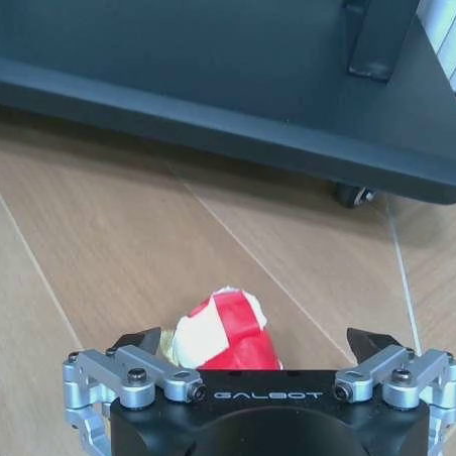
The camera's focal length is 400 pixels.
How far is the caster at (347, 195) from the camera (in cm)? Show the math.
Actual size ≈ 3.3 cm
Endpoints: (335, 193), (370, 200)
Size in the image = √((370 − 335)² + (200 − 193)²) = 36 px
Depth = focal length × actual size / size in the image = 400 × 3.3 / 36 = 36.7 cm
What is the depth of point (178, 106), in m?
0.287
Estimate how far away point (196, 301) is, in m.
0.279
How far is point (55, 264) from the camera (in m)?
0.282
